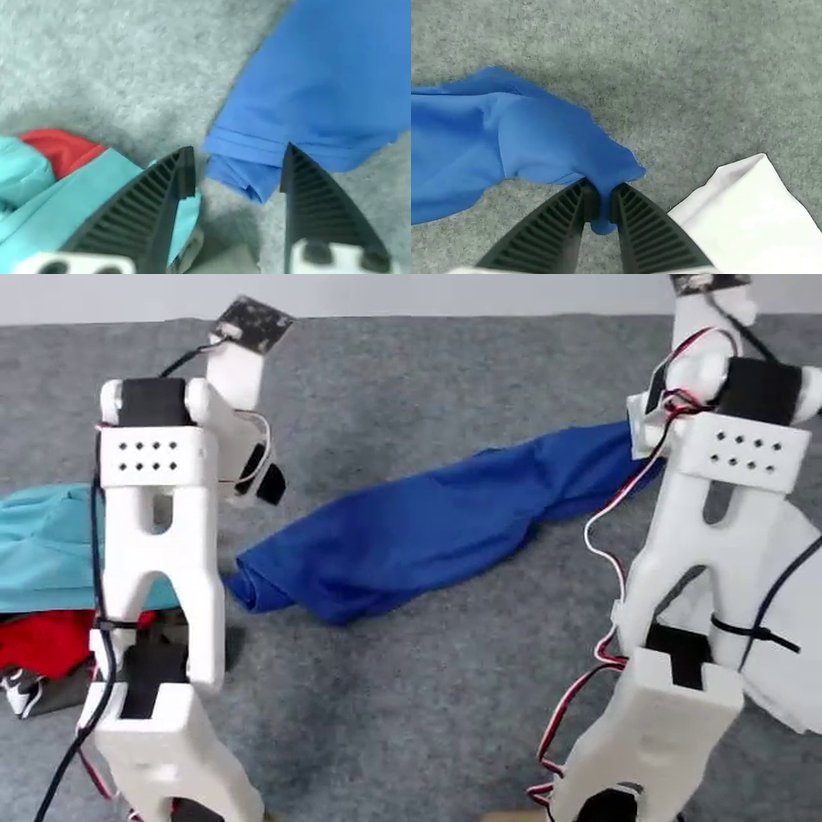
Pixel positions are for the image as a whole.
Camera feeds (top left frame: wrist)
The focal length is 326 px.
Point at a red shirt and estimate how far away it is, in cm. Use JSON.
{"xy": [59, 146], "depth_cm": 23.2}
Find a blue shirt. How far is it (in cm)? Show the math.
Position in the image: (345, 77)
Edges: (295, 3), (386, 143)
Apparent size = √((386 - 295)² + (143 - 3)²) = 167 px
Actual size ≈ 11.4 cm
Distance = focal length · actual size / apparent size = 326 · 11.4 / 167 = 22.3 cm
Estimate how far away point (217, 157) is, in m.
0.244
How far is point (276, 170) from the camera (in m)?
0.238
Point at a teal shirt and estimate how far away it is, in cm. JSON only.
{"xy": [62, 193], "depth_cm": 19.7}
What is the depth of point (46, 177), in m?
0.206
